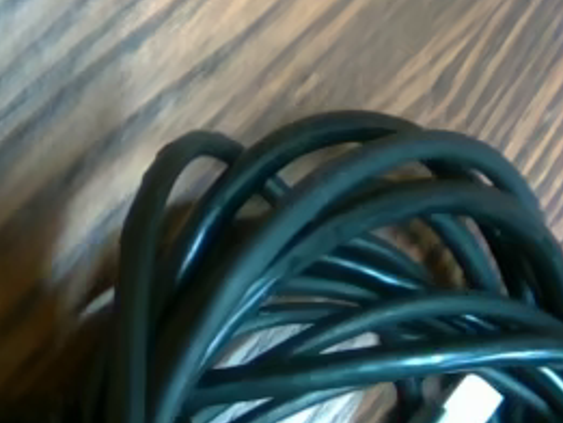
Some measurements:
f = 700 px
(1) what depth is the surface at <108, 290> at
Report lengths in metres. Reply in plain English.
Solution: 0.104 m.
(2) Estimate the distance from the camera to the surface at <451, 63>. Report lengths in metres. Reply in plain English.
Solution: Estimated at 0.134 m.
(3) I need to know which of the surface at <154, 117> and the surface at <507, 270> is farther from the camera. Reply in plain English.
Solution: the surface at <507, 270>
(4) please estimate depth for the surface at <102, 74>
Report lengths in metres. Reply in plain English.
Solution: Its depth is about 0.101 m.
